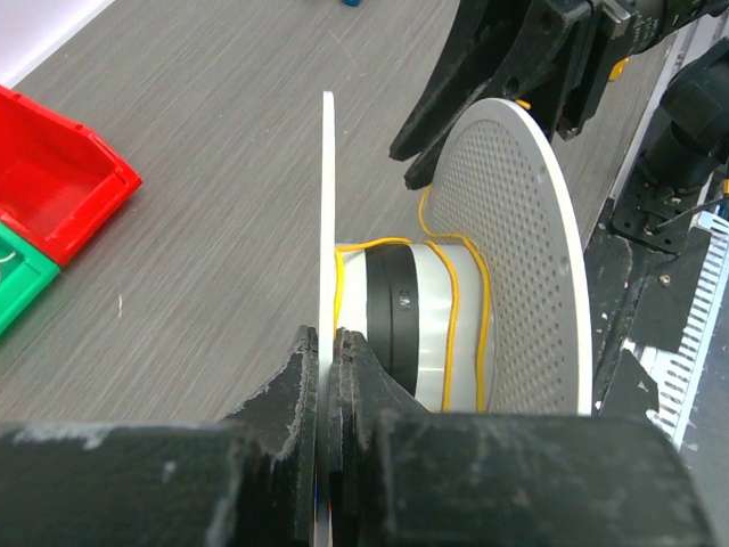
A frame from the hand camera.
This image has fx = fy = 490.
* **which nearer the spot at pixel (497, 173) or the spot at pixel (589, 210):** The spot at pixel (497, 173).
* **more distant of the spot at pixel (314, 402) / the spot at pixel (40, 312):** The spot at pixel (40, 312).
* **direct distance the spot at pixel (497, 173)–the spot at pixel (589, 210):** 16.1 inches.
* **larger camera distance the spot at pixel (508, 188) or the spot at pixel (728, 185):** The spot at pixel (728, 185).
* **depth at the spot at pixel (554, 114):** 9.9 inches.
